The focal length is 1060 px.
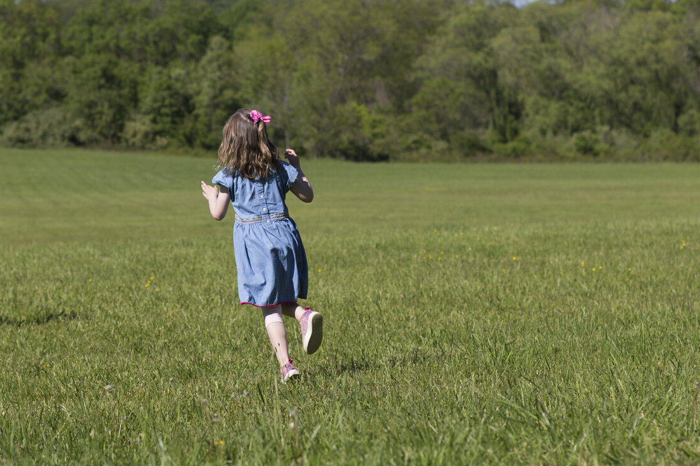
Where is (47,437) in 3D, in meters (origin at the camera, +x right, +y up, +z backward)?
(-1.50, -1.02, -5.09)

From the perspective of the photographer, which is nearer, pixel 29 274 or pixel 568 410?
pixel 568 410

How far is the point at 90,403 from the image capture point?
20.7 ft

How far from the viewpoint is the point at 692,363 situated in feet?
21.5

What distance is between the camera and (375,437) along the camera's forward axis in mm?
4528

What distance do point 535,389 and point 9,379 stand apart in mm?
3869

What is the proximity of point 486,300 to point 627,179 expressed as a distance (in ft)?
171

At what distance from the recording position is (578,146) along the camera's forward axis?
8135 cm

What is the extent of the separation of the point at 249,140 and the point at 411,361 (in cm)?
199

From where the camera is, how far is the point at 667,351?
7331 millimetres

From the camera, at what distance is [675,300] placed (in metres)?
11.1

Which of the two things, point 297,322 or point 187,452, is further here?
point 297,322

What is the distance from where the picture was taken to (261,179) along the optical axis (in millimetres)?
7782

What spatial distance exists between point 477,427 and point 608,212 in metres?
28.8

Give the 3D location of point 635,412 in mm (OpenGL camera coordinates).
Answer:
(1268, -811, -4870)

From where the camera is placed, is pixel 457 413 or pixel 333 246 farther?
pixel 333 246

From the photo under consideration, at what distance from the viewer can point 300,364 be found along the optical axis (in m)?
8.08

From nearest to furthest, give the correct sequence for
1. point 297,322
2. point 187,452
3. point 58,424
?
point 187,452 < point 58,424 < point 297,322

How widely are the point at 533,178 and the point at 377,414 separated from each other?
59813 mm

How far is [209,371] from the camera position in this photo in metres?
7.61

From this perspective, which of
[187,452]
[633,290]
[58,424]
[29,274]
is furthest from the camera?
[29,274]

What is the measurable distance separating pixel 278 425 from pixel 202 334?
4690mm

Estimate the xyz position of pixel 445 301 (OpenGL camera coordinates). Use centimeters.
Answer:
(101, -74, -1144)
